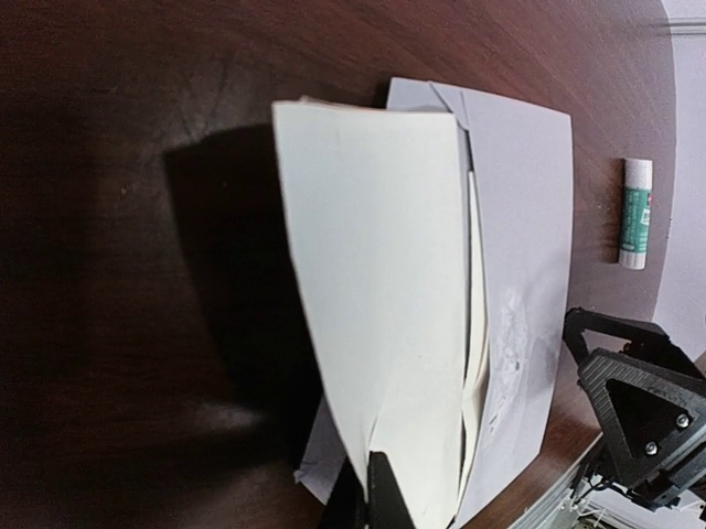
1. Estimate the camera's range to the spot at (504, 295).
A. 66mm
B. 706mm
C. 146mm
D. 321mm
C
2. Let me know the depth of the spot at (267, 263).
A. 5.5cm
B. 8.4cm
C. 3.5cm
B
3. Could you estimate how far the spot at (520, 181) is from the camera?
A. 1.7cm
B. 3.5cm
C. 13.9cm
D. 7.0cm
C
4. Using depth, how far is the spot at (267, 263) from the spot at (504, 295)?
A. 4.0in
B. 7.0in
A
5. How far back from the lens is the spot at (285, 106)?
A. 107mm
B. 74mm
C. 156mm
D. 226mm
B
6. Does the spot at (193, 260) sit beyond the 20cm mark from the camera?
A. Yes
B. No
B
